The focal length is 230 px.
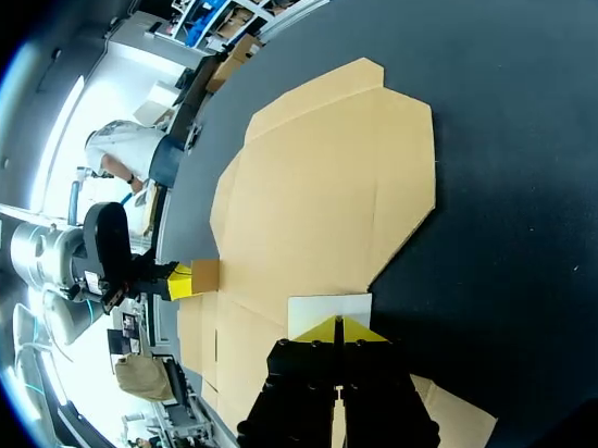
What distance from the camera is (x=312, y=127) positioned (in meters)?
0.18

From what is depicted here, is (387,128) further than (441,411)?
Yes

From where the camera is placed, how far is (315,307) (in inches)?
4.80

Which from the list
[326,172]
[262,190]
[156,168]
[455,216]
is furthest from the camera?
[156,168]

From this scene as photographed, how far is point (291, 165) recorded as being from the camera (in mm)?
188

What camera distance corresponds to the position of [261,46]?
1.59 meters

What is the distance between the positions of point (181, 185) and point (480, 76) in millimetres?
627

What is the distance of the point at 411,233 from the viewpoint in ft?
0.34

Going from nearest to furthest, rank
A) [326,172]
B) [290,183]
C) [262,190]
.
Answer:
[326,172] → [290,183] → [262,190]

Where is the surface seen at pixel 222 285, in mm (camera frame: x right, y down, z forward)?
(-88, 67, 242)

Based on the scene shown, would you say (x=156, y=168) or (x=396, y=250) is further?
(x=156, y=168)

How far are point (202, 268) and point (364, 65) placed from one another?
255mm

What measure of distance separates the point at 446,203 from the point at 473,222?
0.02 metres

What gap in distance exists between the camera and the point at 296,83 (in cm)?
22.6

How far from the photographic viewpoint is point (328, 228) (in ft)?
0.47

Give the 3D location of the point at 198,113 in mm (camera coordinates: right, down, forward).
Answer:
(-957, -997, 1786)

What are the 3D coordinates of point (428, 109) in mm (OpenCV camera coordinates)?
(73, -69, 106)

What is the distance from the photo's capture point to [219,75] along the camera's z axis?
159.8cm

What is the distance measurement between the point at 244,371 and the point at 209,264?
121 mm

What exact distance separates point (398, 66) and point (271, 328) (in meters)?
0.22

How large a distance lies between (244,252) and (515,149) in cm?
22.4

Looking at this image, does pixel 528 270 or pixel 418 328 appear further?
pixel 418 328

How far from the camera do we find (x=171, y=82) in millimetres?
2465
